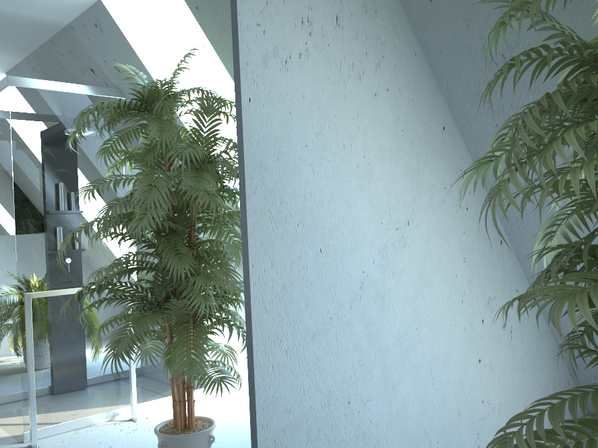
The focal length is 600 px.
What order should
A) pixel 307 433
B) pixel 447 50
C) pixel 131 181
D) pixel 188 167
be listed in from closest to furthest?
pixel 131 181, pixel 188 167, pixel 307 433, pixel 447 50

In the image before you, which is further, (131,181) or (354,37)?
(354,37)

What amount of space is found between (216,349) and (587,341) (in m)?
1.97

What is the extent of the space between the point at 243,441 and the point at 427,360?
2.82 ft

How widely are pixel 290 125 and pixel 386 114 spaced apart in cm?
47

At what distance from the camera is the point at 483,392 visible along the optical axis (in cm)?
252

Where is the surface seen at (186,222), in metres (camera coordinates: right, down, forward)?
(-0.31, 0.00, 1.63)

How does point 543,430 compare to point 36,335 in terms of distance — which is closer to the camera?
point 543,430

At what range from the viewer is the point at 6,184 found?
1.34 metres

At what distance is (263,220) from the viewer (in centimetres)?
179

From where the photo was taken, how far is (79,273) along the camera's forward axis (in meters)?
1.44

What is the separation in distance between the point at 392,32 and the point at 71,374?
5.24 feet

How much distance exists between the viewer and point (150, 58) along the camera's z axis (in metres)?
1.58

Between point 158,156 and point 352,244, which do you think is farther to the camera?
point 352,244

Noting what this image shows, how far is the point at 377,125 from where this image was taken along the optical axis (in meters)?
2.14

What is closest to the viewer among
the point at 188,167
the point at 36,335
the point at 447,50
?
the point at 36,335

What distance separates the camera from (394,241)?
7.15ft

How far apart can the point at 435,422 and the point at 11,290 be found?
1.63m

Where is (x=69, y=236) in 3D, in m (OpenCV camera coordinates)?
(-0.55, 0.03, 1.42)

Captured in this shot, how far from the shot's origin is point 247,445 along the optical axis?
174cm

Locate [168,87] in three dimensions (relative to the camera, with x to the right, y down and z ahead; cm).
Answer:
(-35, -37, 161)

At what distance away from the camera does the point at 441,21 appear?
2.20 meters

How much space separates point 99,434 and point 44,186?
2.00 ft
